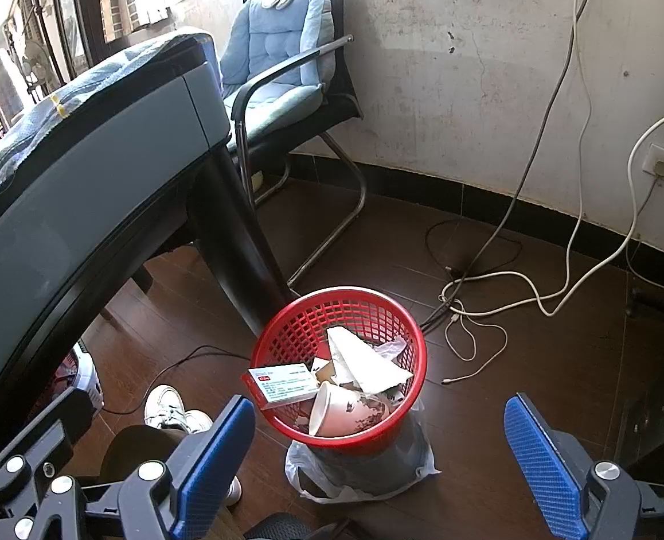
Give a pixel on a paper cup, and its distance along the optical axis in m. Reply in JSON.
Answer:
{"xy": [337, 410], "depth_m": 0.367}

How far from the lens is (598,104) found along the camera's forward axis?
1.998ft

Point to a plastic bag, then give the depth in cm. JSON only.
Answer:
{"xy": [357, 478], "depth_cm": 53.7}

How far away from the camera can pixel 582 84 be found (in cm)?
60.4

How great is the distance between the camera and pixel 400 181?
1.18 meters

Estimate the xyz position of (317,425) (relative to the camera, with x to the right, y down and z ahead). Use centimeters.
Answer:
(-2.0, 17.3, 37.0)

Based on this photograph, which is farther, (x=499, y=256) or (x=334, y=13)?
(x=499, y=256)

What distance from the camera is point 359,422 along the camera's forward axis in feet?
1.22

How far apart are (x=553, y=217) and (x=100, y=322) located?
1.63m

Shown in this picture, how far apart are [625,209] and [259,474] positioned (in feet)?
3.87

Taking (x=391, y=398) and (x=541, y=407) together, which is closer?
(x=391, y=398)

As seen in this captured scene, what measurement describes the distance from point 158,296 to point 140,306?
0.272ft

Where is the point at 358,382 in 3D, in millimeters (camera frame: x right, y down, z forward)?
(28, 127, 387)

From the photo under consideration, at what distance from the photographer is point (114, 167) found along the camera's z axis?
0.23m

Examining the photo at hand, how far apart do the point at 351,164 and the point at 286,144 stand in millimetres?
353

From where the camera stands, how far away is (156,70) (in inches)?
9.05

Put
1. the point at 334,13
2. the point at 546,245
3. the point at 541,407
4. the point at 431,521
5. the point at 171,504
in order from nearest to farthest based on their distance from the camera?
the point at 171,504, the point at 431,521, the point at 541,407, the point at 334,13, the point at 546,245

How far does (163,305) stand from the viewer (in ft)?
3.72

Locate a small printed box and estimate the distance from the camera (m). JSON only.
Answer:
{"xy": [285, 384], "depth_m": 0.392}

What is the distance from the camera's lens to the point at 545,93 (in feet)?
2.26
